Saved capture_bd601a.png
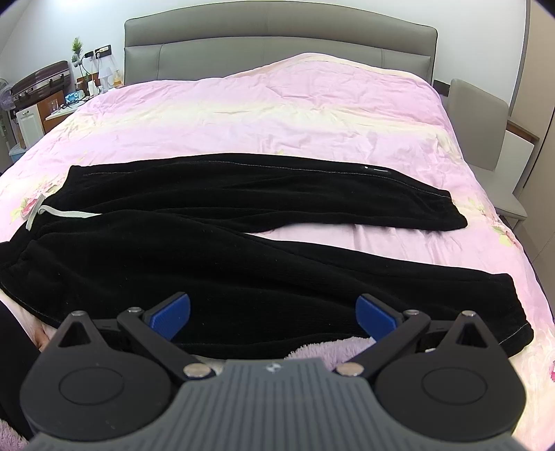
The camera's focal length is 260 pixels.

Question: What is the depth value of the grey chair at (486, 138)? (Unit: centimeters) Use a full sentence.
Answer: Relative to the camera, the grey chair at (486, 138) sits at a depth of 95.2 centimeters.

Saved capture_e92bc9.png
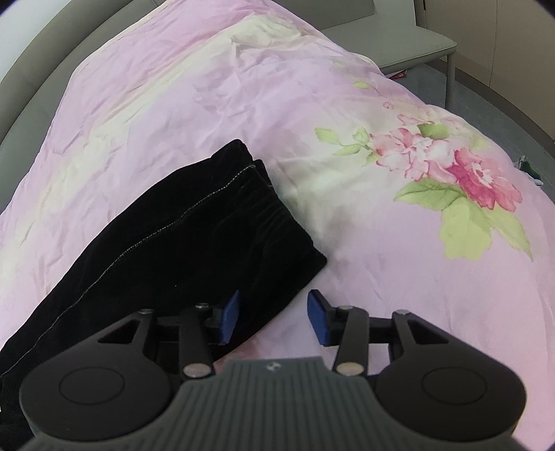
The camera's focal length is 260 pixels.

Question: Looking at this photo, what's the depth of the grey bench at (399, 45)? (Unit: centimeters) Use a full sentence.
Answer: The grey bench at (399, 45) lies at roughly 56.3 centimeters from the camera.

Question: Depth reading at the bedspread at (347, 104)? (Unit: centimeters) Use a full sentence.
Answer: Relative to the camera, the bedspread at (347, 104) sits at a depth of 24.9 centimeters.

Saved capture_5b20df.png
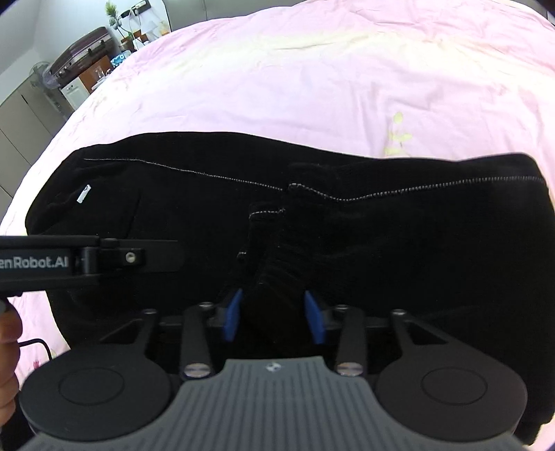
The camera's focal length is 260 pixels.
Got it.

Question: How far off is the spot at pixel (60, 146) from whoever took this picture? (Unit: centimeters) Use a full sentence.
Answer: The distance from the camera to the spot at pixel (60, 146) is 57.0 centimeters.

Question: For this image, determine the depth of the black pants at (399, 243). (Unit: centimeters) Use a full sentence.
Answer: The depth of the black pants at (399, 243) is 14.9 centimeters.

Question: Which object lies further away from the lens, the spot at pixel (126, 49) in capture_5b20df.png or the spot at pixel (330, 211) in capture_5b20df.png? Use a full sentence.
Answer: As for the spot at pixel (126, 49) in capture_5b20df.png and the spot at pixel (330, 211) in capture_5b20df.png, the farther away is the spot at pixel (126, 49) in capture_5b20df.png.

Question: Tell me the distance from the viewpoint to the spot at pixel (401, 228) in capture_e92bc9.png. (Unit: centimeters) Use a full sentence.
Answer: The camera is separated from the spot at pixel (401, 228) in capture_e92bc9.png by 17.3 centimeters.

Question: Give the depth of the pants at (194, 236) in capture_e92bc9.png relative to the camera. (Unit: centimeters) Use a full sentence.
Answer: The camera is separated from the pants at (194, 236) in capture_e92bc9.png by 21.6 centimeters.

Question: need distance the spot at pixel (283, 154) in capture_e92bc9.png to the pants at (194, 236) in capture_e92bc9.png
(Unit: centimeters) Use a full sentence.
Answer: The spot at pixel (283, 154) in capture_e92bc9.png and the pants at (194, 236) in capture_e92bc9.png sit about 11.9 centimeters from each other.

